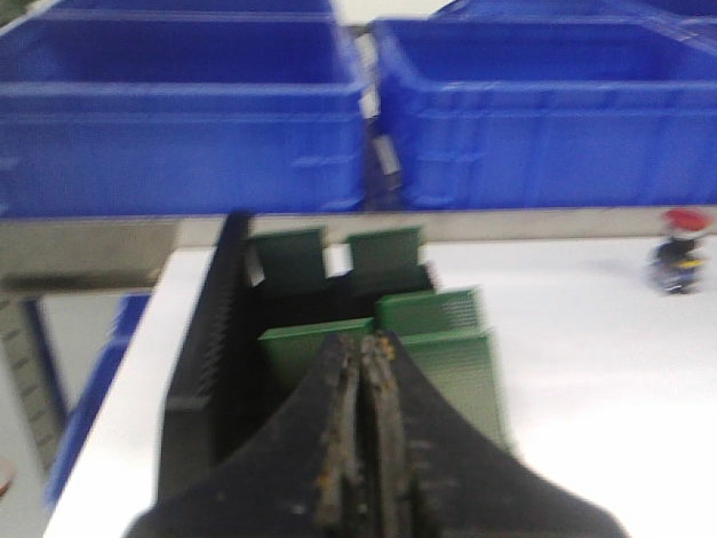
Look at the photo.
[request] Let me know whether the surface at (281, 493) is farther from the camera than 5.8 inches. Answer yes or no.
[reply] No.
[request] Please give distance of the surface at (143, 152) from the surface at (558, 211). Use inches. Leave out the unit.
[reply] 17.8
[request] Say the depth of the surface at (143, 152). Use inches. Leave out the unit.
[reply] 22.0
